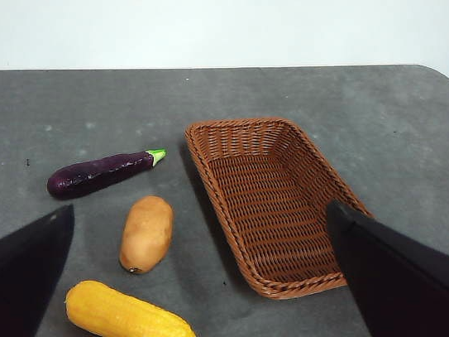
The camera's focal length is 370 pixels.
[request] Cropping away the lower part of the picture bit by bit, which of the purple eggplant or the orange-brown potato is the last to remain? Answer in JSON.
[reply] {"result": "the purple eggplant"}
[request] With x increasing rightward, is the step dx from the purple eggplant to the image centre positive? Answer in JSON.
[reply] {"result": "yes"}
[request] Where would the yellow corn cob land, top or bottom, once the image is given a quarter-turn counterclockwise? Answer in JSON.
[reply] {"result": "bottom"}
